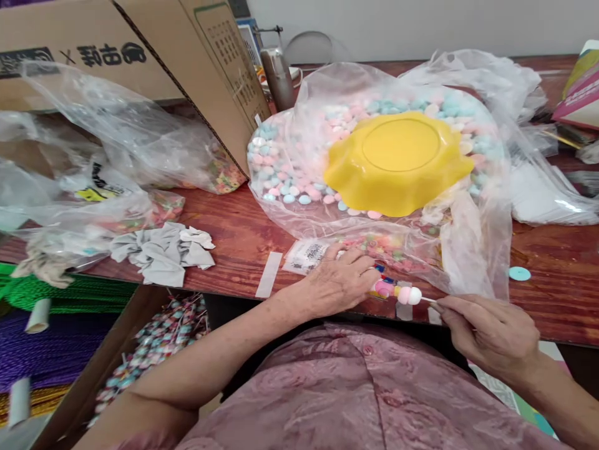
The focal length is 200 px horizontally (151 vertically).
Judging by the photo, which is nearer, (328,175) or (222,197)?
(328,175)

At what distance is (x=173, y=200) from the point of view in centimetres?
46.0

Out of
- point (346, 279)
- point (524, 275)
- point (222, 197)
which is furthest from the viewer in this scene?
point (222, 197)

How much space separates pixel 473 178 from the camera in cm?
31.7

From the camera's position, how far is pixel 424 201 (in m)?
0.308

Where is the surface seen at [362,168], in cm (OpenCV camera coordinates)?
(10.1, -11.8, 30.1)

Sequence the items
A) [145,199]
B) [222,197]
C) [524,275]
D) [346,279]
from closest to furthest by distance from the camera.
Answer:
[346,279] → [524,275] → [145,199] → [222,197]

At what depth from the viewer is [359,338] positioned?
24.7 centimetres

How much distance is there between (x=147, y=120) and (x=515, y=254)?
674mm

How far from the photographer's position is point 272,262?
0.364 metres

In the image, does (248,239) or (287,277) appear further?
(248,239)

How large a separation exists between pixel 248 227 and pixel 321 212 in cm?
15.7

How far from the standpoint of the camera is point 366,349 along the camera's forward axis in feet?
0.790

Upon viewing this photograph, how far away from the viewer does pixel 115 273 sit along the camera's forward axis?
42.7 cm

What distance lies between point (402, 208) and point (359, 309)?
23.1 cm

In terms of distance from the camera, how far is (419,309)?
0.899 ft

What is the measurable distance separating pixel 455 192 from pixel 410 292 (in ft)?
0.723

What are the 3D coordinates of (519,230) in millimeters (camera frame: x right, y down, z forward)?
(403, 15, 312)

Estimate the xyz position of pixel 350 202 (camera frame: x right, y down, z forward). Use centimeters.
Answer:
(9.8, -5.6, 35.9)

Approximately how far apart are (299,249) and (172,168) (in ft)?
0.974

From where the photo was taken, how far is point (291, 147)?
15.41 inches

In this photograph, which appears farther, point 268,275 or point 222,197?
point 222,197

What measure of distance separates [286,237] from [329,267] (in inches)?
6.14
